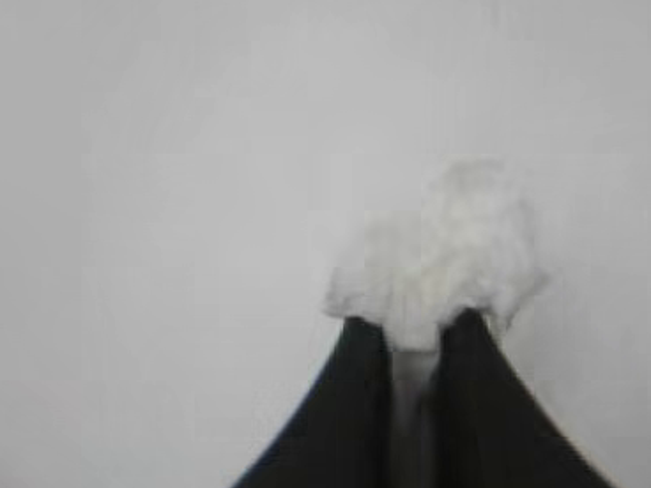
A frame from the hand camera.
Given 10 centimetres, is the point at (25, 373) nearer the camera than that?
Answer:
Nope
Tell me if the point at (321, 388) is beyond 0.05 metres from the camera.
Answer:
Yep
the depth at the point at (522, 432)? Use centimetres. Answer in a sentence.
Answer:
Seen from the camera, the point at (522, 432) lies at a depth of 8.7 centimetres.
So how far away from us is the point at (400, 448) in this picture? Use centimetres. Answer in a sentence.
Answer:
Seen from the camera, the point at (400, 448) lies at a depth of 11.1 centimetres.
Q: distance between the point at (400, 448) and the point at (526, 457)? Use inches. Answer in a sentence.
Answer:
A string stretched from the point at (400, 448) to the point at (526, 457) would measure 1.2 inches.
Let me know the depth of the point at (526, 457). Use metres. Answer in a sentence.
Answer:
Measured from the camera, the point at (526, 457) is 0.082 metres away.
